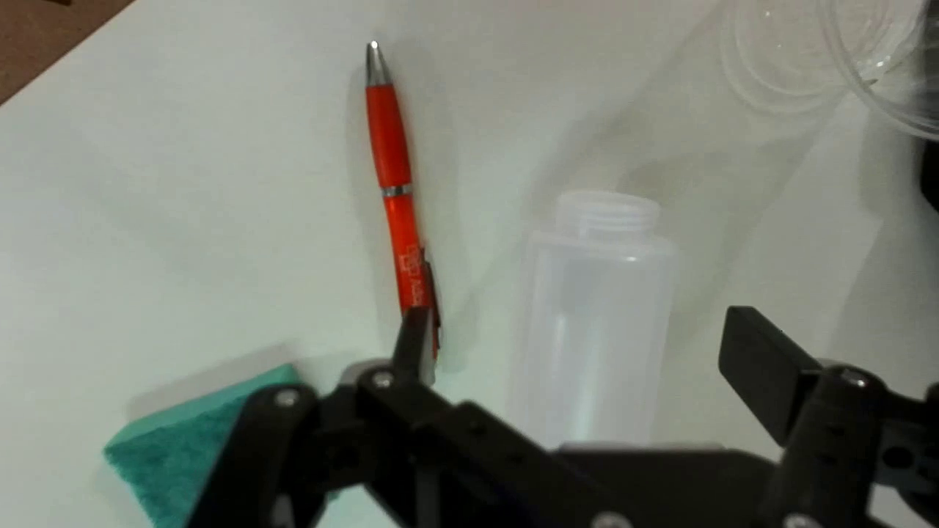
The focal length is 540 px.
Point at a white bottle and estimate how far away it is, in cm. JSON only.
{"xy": [597, 323], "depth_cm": 21.7}
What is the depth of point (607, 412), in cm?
22.5
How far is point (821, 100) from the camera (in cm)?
21.6
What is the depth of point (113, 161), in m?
0.211
